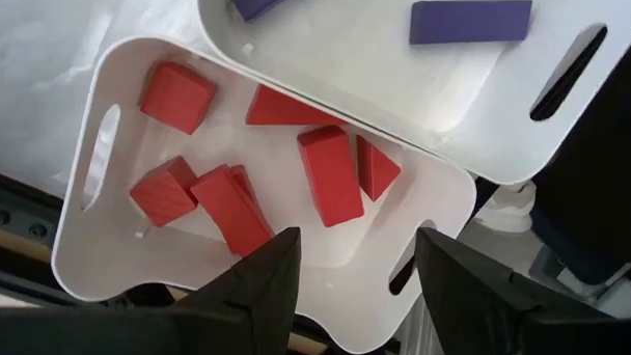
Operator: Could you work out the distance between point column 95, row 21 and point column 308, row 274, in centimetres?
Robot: 22.0 cm.
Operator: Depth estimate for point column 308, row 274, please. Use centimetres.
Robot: 26.9 cm.
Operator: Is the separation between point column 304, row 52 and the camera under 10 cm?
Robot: No.
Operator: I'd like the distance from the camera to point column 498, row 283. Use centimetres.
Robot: 6.6 cm.
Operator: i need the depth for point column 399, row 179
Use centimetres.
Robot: 25.0 cm.
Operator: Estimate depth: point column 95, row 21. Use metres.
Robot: 0.194 m.
